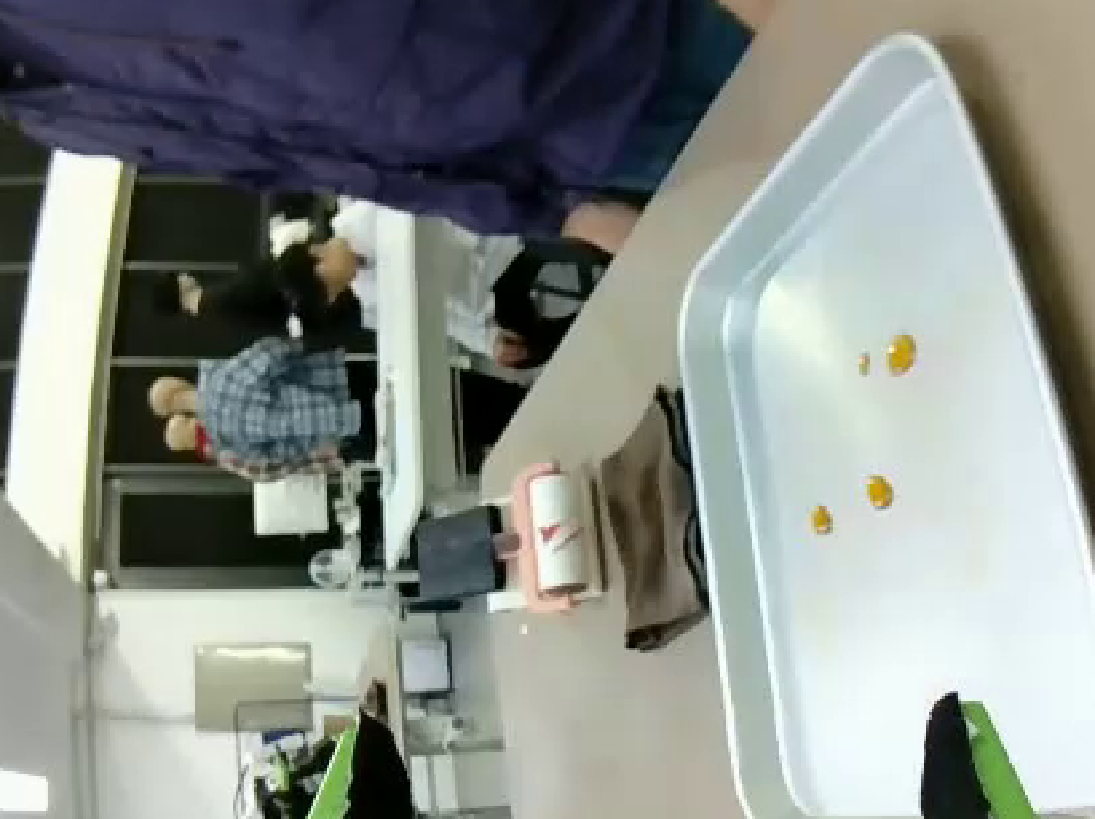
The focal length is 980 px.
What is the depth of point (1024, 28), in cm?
36.4
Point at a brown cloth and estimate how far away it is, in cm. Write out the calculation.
Pixel: (643, 475)
Endpoints: (637, 425), (667, 640)
Span in pixels = √((667 - 637)² + (640 - 425)²) = 217 px
Physical span ≈ 16.7 cm
Distance from the camera = focal length · physical span / span in pixels = 980 · 16.7 / 217 = 75.4 cm
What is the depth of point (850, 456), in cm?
49.8
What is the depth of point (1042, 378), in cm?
33.9
